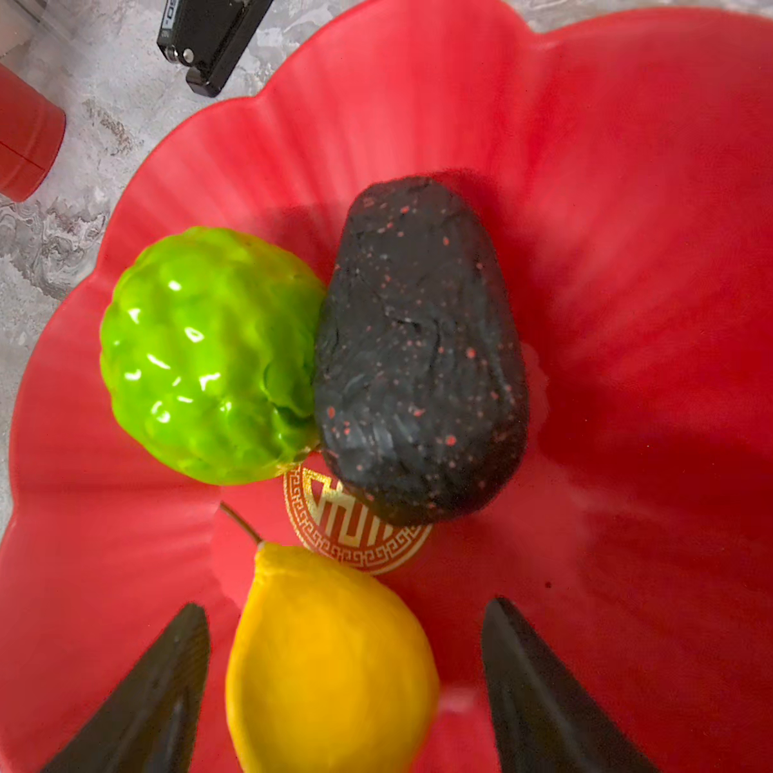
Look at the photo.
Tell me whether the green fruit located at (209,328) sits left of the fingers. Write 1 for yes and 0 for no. 1
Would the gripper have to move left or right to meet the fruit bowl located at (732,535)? Right for the fruit bowl located at (732,535).
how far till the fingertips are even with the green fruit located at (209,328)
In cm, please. 4.4 centimeters along the approach axis.
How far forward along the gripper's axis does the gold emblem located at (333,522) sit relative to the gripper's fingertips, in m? About 0.054 meters along the axis.
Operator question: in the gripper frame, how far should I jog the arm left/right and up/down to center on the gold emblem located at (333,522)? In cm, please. Go 0.2 centimeters to the left and 2.4 centimeters down.
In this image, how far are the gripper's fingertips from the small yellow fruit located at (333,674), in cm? About 1.3 centimeters straight-line.
